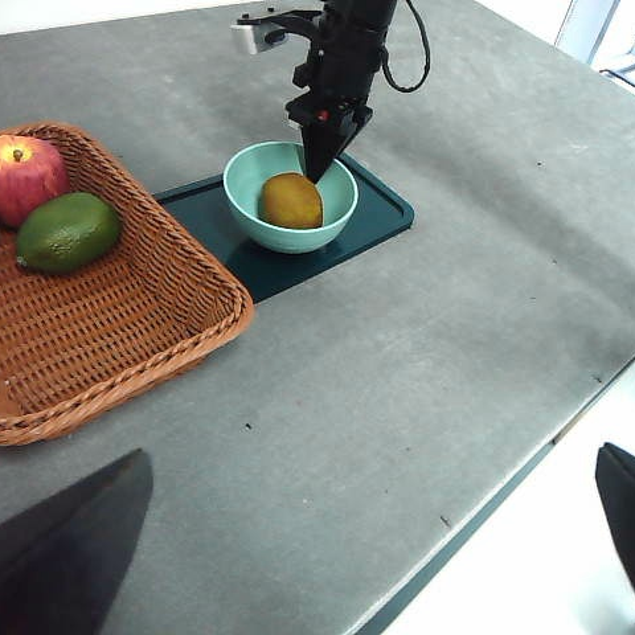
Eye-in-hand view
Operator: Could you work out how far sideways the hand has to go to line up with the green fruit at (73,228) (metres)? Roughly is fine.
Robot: 0.23 to the left
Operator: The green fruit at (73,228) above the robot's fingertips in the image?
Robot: yes
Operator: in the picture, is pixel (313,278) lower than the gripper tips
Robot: no
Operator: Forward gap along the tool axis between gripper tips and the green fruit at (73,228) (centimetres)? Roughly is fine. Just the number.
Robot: 35
